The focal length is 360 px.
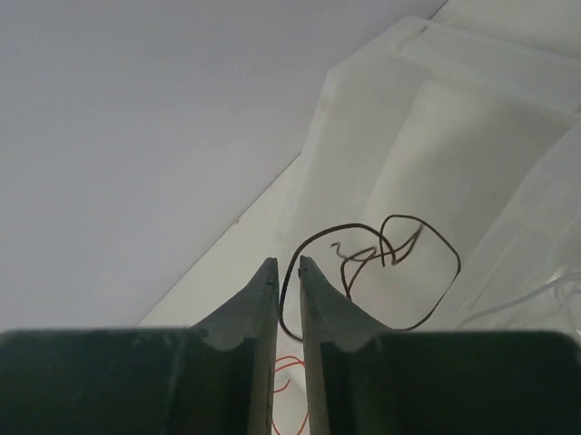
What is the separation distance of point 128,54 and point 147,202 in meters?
0.148

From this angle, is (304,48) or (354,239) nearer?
(304,48)

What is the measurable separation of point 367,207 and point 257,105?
0.106 m

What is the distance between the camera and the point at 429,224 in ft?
0.756

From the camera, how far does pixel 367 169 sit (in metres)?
0.240

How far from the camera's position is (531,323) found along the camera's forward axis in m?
0.174

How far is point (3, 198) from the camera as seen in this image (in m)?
0.210

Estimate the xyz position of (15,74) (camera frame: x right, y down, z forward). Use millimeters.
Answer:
(-113, -61, 144)

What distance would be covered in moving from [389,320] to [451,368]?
9.36 inches

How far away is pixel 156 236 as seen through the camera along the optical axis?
0.358 metres

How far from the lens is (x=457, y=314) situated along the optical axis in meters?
0.166

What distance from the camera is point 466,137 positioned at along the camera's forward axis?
0.207m

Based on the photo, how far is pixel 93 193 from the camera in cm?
24.4

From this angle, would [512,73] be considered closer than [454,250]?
Yes

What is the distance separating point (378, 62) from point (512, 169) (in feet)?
0.310

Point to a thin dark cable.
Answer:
(349, 226)

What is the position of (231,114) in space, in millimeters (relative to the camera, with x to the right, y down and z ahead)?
(-39, -69, 227)

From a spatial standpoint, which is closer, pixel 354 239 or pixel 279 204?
pixel 354 239
